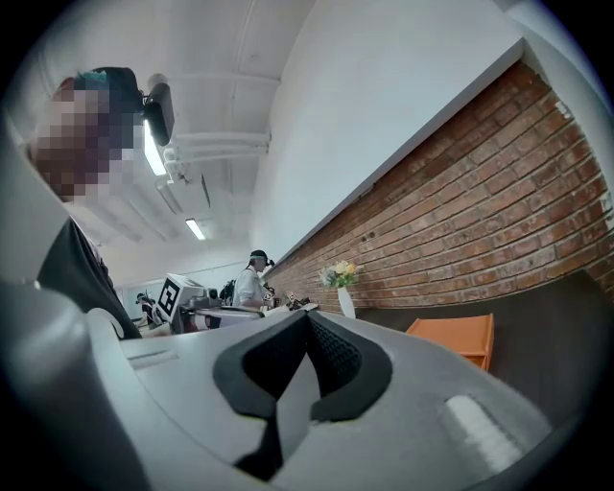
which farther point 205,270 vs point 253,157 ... point 205,270
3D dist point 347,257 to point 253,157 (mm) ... 2169
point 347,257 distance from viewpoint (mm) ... 1004
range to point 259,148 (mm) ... 1608
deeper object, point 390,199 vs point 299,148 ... point 299,148
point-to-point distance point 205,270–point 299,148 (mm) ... 4648
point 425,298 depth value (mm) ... 552
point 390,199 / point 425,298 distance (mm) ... 509
